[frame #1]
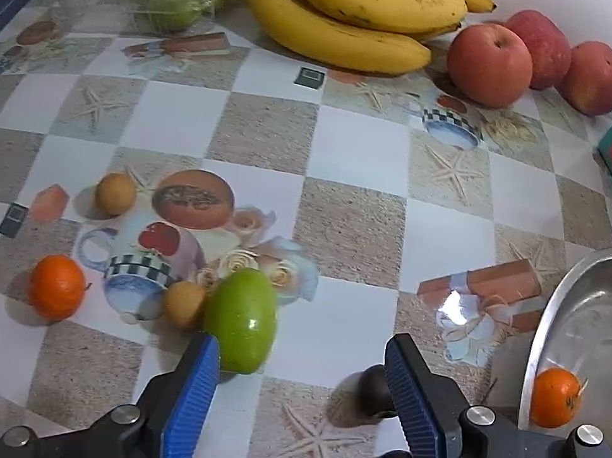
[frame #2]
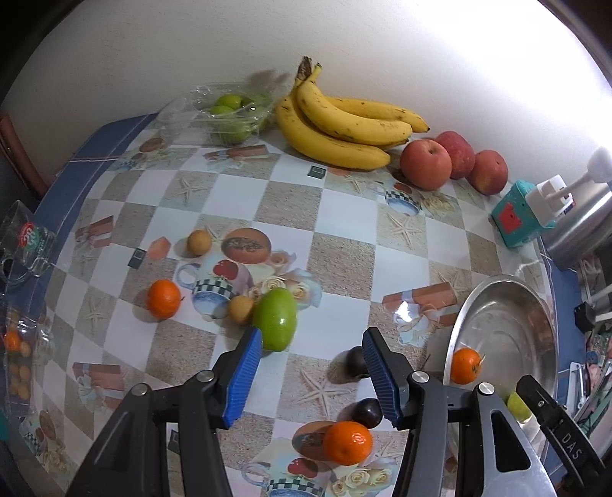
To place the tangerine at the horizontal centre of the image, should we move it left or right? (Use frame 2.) left
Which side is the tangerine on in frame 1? right
